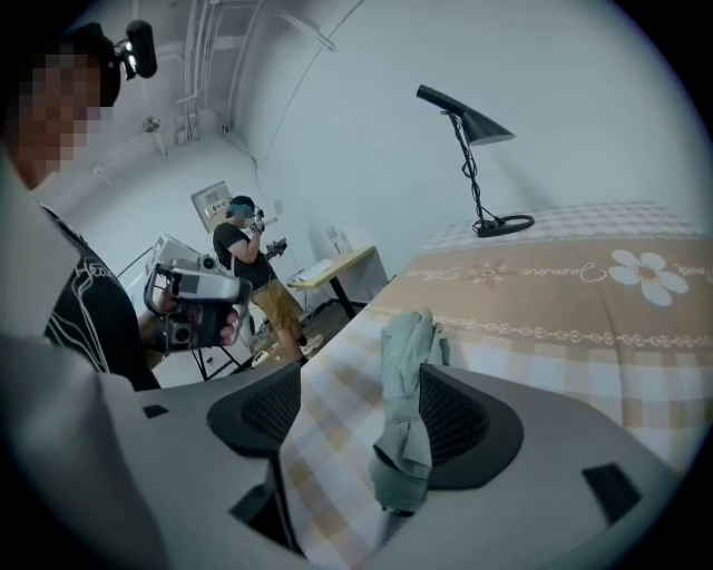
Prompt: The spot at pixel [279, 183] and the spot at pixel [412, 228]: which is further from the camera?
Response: I think the spot at pixel [279, 183].

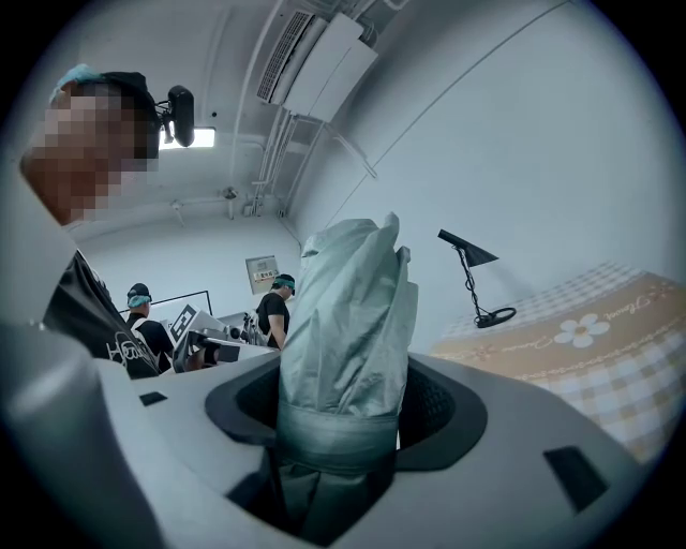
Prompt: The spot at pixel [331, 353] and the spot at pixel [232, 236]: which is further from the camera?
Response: I think the spot at pixel [232, 236].

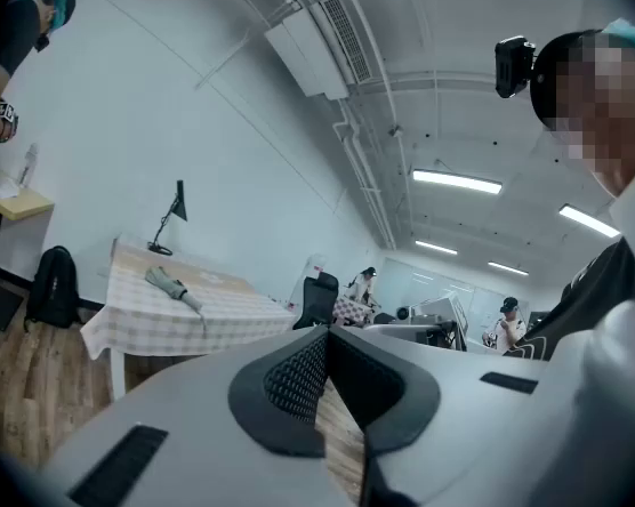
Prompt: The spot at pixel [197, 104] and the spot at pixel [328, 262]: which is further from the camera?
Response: I think the spot at pixel [328, 262].

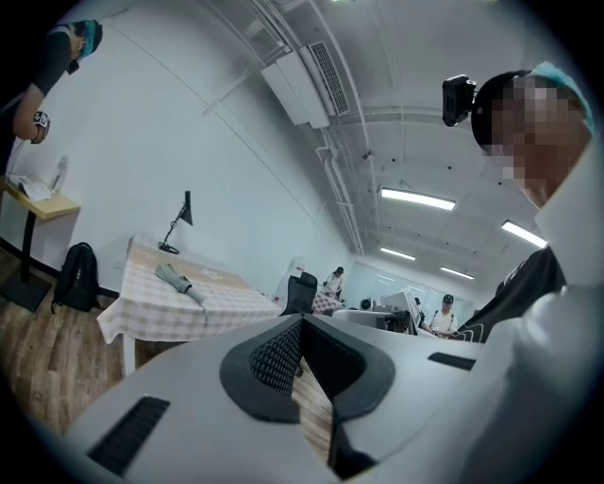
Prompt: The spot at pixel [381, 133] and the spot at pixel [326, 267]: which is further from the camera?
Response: I think the spot at pixel [326, 267].

